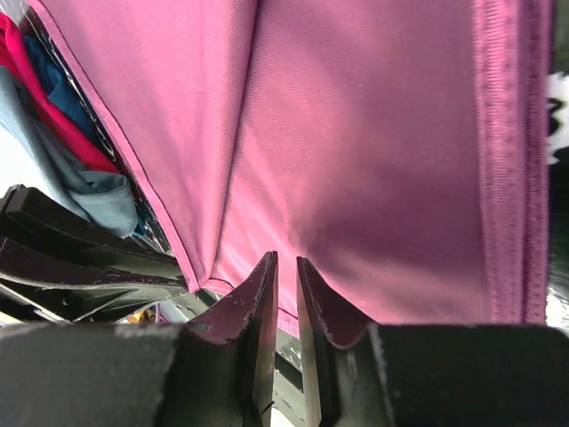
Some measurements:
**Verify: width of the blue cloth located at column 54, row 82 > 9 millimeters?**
yes

